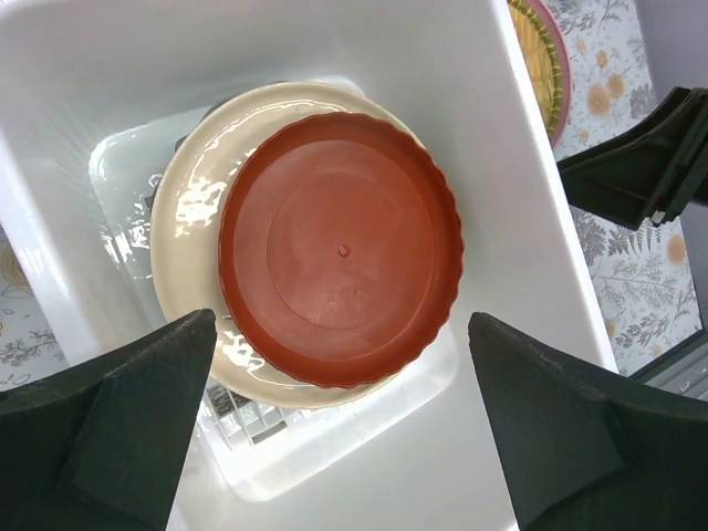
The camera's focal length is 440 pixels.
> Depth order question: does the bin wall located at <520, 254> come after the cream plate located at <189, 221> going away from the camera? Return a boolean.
true
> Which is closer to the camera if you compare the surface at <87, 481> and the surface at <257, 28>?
the surface at <87, 481>
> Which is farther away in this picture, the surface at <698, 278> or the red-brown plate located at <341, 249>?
the surface at <698, 278>
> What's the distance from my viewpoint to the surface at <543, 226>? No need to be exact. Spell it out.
twenty-eight centimetres
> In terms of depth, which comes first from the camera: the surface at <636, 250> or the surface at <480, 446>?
the surface at <480, 446>
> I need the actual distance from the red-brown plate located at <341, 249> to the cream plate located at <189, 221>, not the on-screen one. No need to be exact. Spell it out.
ten centimetres
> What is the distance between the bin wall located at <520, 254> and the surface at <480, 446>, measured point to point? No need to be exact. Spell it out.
fifteen centimetres
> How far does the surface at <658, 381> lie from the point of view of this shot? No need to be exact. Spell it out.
fifty-seven centimetres
